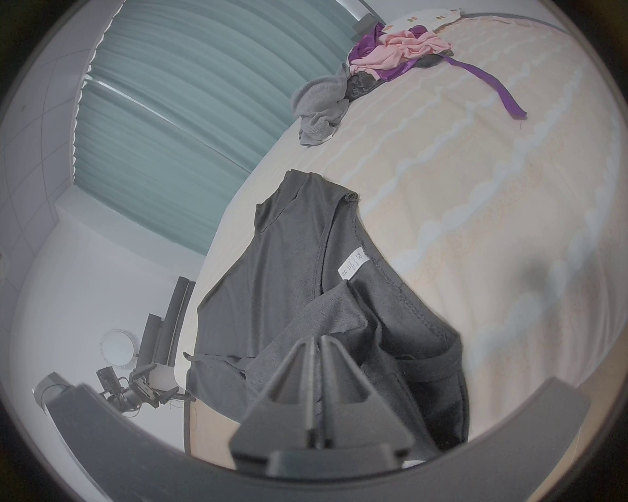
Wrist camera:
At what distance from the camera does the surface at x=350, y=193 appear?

About 18.5 centimetres.

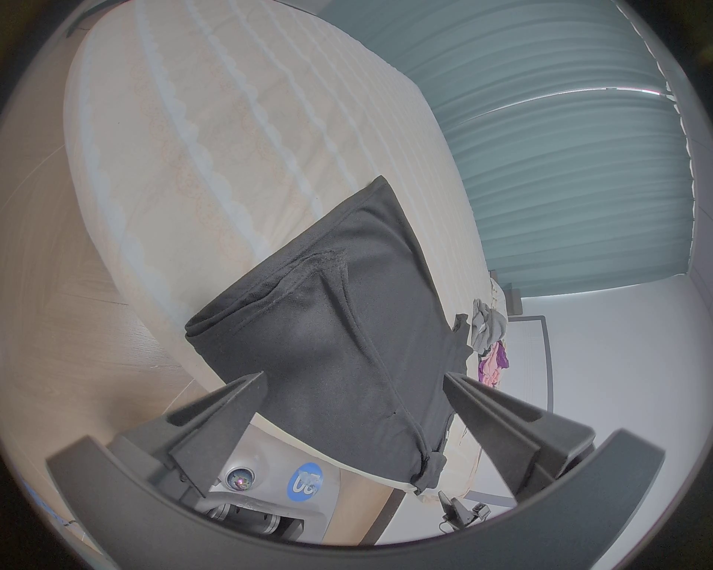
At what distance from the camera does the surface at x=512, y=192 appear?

About 114.2 centimetres.

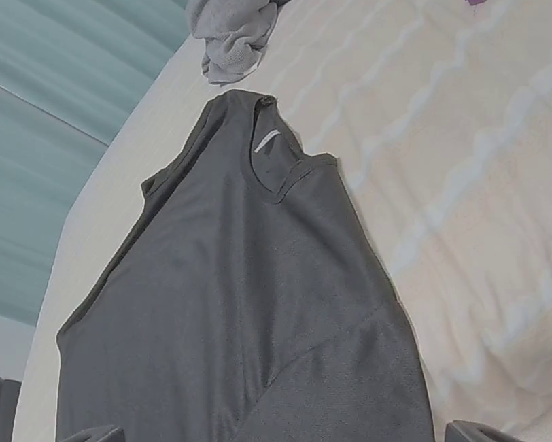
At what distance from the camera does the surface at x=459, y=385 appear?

About 16.7 centimetres.

